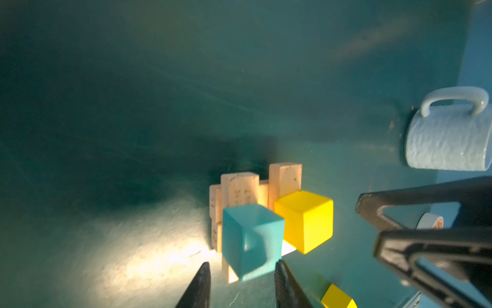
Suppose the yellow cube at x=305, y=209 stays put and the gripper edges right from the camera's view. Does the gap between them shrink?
yes
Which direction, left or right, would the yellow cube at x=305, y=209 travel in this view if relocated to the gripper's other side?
left
